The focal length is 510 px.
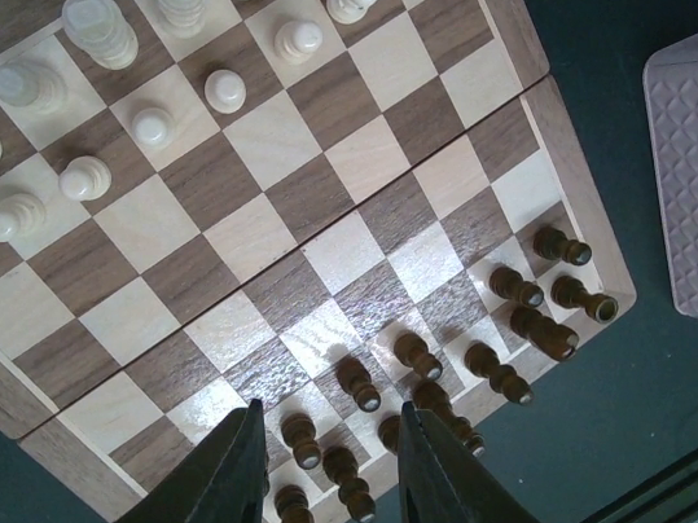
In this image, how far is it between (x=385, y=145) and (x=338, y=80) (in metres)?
0.034

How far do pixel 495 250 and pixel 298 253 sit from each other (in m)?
0.099

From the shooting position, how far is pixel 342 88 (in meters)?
0.210

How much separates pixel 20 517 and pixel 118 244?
0.155 metres

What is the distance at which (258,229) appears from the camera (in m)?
0.215

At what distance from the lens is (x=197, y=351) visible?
22.1 centimetres

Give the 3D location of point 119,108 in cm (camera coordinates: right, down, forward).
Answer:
(-8.7, -5.8, 18.8)

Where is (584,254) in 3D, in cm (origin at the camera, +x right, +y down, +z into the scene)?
(10.9, -0.3, 23.8)

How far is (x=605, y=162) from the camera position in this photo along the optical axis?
0.954 feet

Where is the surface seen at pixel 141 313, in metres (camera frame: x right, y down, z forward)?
(-0.087, 0.022, 0.209)

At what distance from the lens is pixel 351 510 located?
0.227 metres

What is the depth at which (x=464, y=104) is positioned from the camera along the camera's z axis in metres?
0.228

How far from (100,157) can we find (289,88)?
7.8 cm

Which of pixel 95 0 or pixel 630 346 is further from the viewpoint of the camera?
pixel 630 346

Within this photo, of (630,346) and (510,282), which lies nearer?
(510,282)

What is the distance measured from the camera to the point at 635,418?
35.4 cm

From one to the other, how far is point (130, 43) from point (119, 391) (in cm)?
14.1

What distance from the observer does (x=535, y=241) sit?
0.850 ft

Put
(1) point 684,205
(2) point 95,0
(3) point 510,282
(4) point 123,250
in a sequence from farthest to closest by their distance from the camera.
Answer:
(1) point 684,205
(3) point 510,282
(4) point 123,250
(2) point 95,0

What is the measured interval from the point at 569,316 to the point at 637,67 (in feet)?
0.464

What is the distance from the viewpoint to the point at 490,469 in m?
0.326

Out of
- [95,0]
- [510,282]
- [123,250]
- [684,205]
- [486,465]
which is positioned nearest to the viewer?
[95,0]

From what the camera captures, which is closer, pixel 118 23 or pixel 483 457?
pixel 118 23
